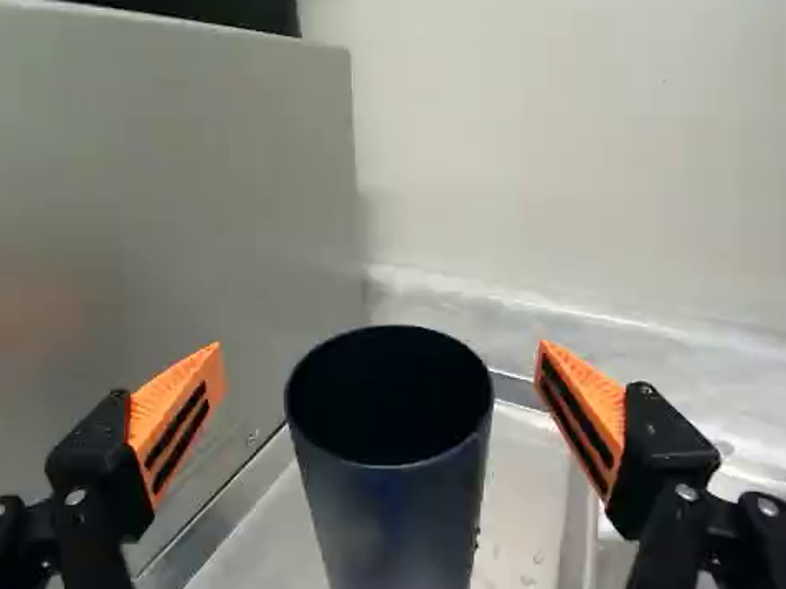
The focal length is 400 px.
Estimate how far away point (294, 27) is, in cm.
31.5
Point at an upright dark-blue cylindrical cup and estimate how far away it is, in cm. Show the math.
Location: (395, 528)
Edge pixels: (303, 484), (482, 484)
Size in the image = 482 - 303 = 179 px
Physical size ≈ 6.9 cm
Depth = focal length * physical size / size in the image = 400 * 6.9 / 179 = 15.4 cm
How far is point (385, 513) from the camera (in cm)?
13.7
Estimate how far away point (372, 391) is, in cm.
21.2
